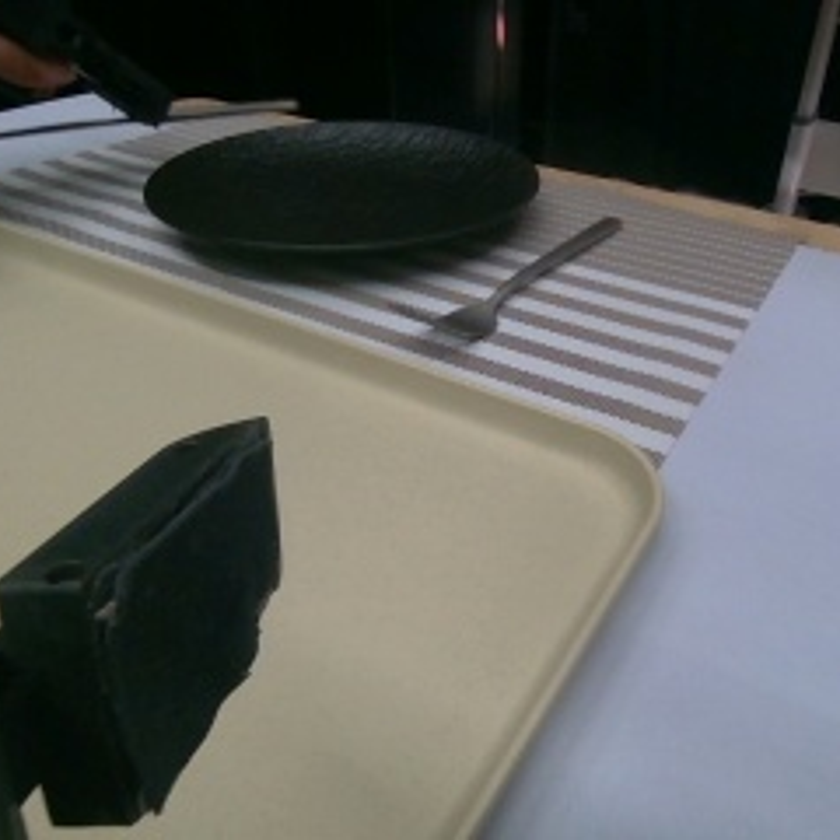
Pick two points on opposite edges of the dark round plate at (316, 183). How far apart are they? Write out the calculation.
Real size ~ 20.5 cm
Opposite edges: (145, 187), (537, 187)
Size in pixels = 537 - 145 = 392 px
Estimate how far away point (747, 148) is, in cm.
191.8
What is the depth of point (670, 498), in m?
0.242
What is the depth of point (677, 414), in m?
0.280
